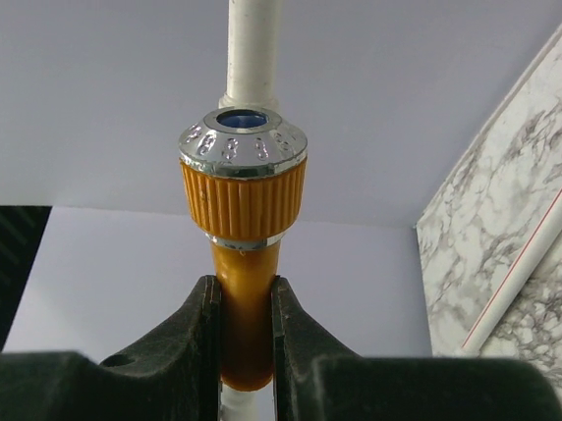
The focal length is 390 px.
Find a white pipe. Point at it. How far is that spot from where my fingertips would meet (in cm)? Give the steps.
Where the fingertips would meet: at (249, 288), depth ≈ 14.9 cm
White pipe: at (253, 19), depth ≈ 17.0 cm
Forward = object depth - fingertip depth = 17.0 - 14.9 = 2.1 cm
Right of the fingertips ≈ 0.1 cm
Down from the fingertips ≈ -11.7 cm
Total distance = √(forward² + right² + down²) = √(2.1² + 0.1² + (-11.7)²) = 11.9 cm
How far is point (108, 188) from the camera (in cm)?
88.7
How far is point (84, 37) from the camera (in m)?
0.55
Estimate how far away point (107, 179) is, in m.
0.85
